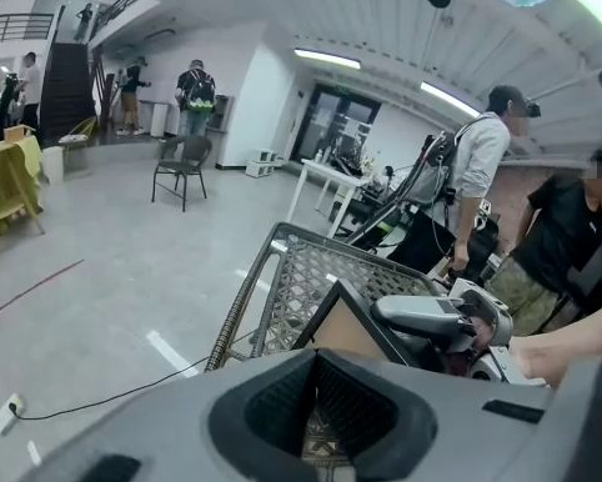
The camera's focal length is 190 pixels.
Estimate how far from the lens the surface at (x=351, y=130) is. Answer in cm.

approx. 440.2 cm

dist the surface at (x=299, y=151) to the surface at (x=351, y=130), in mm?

approx. 1545 mm

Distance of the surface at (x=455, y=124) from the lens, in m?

approx. 3.098 m

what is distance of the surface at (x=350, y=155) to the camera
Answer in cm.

approx. 278.6 cm

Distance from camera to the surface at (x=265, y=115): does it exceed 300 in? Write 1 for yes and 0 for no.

0

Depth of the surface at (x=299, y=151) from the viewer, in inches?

approx. 202.0 in

